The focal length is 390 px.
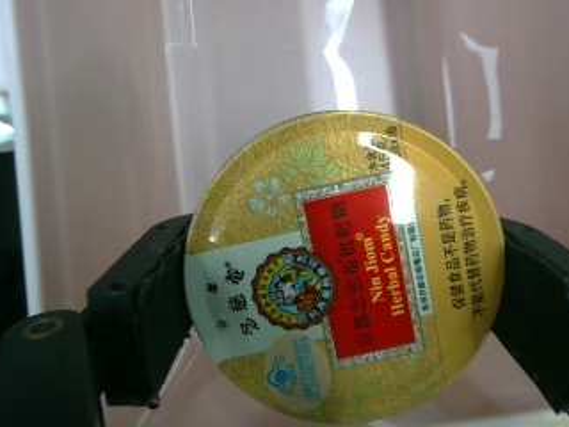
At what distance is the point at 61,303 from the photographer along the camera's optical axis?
100 millimetres

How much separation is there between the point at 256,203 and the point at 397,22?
0.631 ft

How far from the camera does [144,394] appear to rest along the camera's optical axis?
2.73 inches

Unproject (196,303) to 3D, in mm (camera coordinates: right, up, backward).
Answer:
(-18, -19, -82)

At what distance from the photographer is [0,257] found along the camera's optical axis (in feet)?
0.772

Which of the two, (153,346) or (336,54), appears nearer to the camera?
(153,346)

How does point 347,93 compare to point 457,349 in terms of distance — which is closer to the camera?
point 457,349

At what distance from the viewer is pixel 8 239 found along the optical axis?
0.232 metres

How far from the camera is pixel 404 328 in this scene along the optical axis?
81 millimetres

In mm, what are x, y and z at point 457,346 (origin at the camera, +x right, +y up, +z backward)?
(37, -29, -81)

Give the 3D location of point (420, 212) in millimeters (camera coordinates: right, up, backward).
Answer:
(28, 0, -78)

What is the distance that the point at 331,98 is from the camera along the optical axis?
0.221 metres

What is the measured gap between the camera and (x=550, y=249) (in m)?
0.073

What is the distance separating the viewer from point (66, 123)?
0.365 feet

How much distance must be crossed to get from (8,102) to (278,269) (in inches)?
2.95

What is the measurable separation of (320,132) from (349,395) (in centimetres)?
5.6

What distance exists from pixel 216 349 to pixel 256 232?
1.06 inches

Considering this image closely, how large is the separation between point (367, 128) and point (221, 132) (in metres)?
0.156

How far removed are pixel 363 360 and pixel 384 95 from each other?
6.95 inches

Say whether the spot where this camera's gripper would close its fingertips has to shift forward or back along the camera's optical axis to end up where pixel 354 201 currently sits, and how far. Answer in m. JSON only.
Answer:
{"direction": "back", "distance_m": 0.034}

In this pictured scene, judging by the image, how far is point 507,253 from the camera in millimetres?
79

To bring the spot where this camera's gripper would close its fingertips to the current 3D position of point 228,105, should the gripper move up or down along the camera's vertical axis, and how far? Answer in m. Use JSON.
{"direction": "up", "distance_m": 0.067}

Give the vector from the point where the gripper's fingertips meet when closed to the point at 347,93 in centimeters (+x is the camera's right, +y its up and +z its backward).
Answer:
(2.2, 7.6, -11.0)

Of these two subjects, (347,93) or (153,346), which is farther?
(347,93)

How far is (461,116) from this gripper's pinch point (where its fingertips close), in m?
0.139
